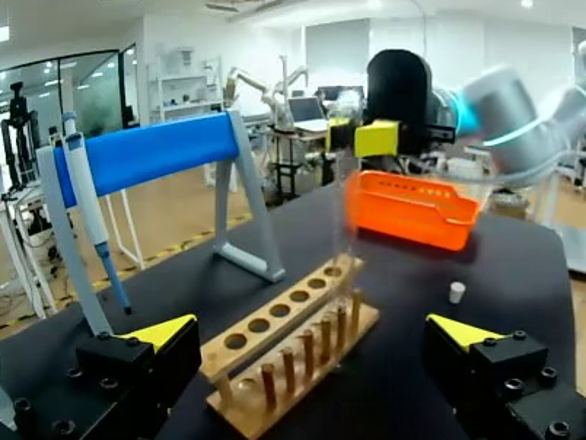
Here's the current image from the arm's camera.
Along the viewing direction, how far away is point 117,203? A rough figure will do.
Estimated at 324 cm.
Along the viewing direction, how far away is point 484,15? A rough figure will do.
Estimated at 334 cm.
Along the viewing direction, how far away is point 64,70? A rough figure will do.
Estimated at 386 cm.
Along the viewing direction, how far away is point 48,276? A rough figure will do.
Estimated at 183 cm.
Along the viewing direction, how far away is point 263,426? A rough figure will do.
Estimated at 25 cm.
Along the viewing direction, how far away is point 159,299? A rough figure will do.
Estimated at 46 cm.
